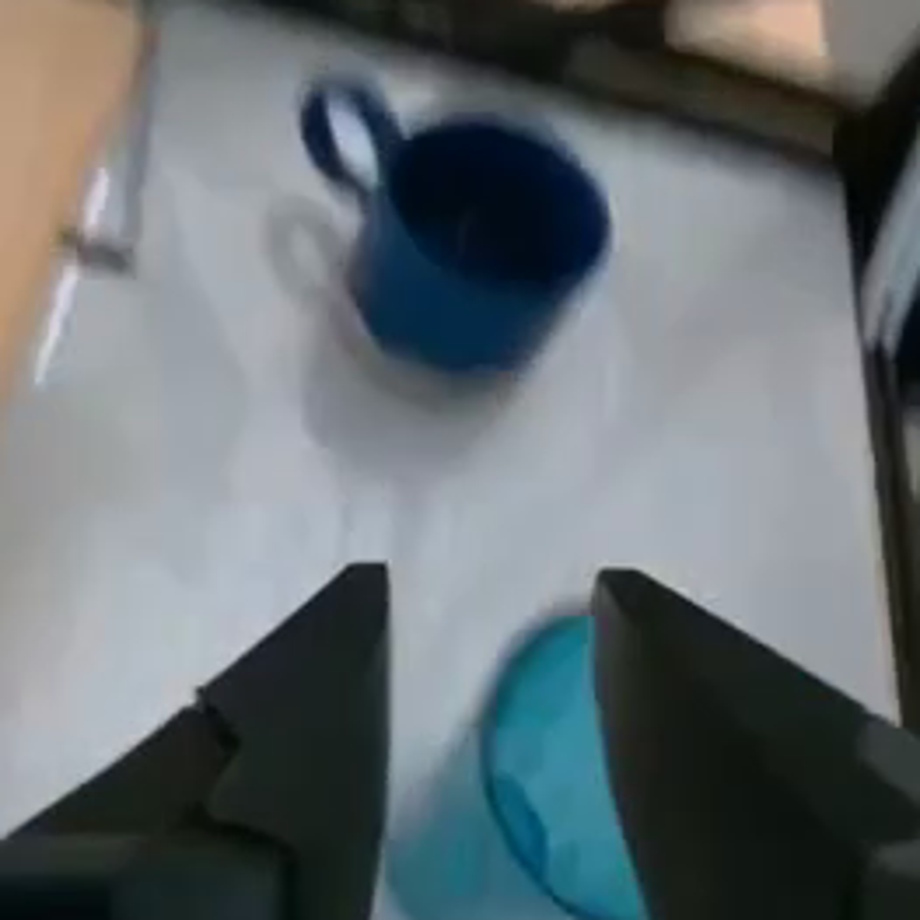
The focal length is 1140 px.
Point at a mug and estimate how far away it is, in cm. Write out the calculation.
Location: (449, 313)
Edge pixels: (407, 358), (470, 117)
Size in pixels = sqrt((470 - 407)^2 + (358 - 117)^2) = 249 px
True size ≈ 11.1 cm
Distance = focal length * true size / size in pixels = 1140 * 11.1 / 249 = 50.8 cm
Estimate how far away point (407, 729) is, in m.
0.46
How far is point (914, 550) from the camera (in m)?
0.55
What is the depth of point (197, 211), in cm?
56.5
